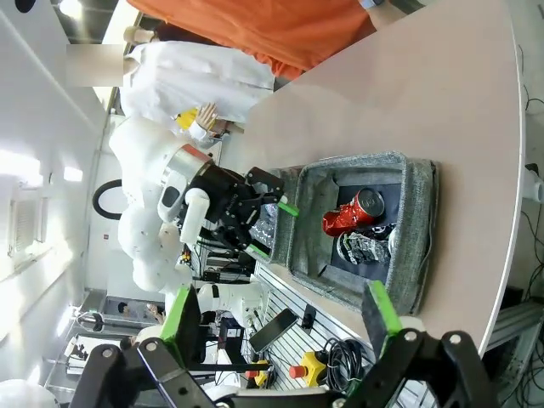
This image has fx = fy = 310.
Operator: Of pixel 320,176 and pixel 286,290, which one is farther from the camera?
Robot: pixel 286,290
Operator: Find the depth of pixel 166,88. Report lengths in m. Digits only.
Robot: 1.26
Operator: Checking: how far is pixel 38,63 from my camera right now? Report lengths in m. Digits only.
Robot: 2.35
